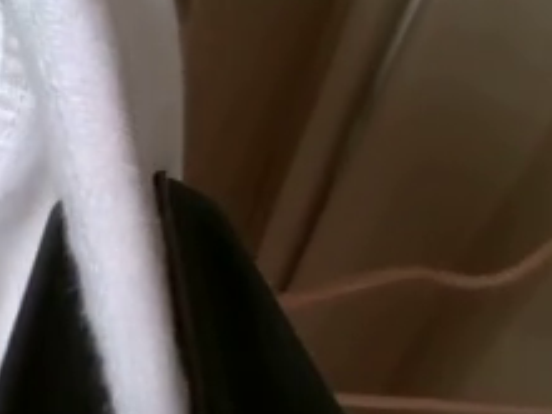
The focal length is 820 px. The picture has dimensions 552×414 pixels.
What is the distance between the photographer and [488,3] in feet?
2.034

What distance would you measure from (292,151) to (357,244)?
10.9cm

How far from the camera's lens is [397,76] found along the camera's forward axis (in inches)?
26.60

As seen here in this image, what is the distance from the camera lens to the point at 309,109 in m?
0.770

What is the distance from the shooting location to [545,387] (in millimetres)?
776

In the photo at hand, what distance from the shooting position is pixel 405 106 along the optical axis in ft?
2.265

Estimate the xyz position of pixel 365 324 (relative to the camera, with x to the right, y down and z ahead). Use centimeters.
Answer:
(8.9, 12.5, 89.0)

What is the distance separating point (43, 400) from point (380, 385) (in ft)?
2.836

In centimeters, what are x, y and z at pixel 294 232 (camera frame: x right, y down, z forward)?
(1.6, 2.7, 85.3)

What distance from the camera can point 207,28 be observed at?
2.788 ft

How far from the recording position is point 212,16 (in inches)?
32.79

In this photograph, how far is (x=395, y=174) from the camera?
0.739 m

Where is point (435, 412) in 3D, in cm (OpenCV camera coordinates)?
(15.2, 20.5, 85.4)

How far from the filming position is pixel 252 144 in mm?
924
